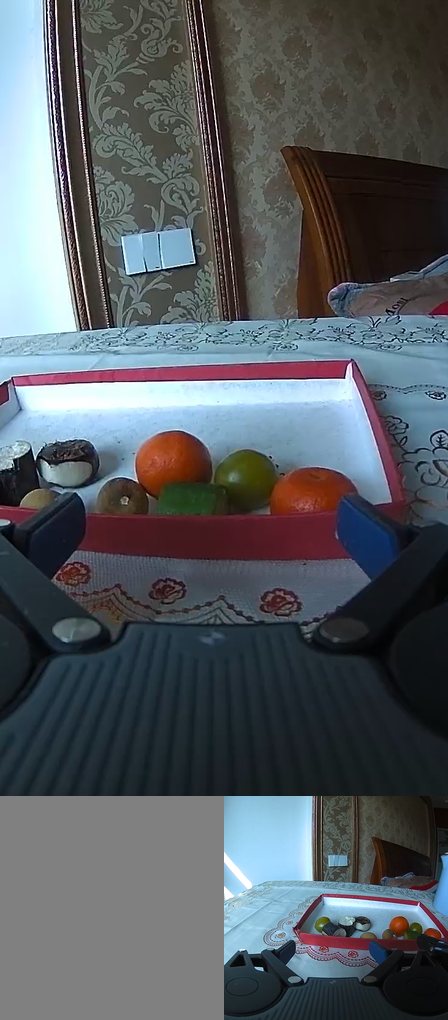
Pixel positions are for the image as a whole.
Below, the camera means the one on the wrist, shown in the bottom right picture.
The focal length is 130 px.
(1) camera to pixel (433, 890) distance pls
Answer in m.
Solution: About 1.237 m
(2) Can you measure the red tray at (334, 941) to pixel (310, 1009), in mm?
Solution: About 175 mm
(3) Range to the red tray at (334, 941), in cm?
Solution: About 21.3 cm
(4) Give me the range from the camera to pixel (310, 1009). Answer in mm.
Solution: About 39 mm
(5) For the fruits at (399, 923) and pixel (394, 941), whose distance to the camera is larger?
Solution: The fruits at (399, 923)
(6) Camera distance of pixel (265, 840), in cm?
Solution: About 70.3 cm
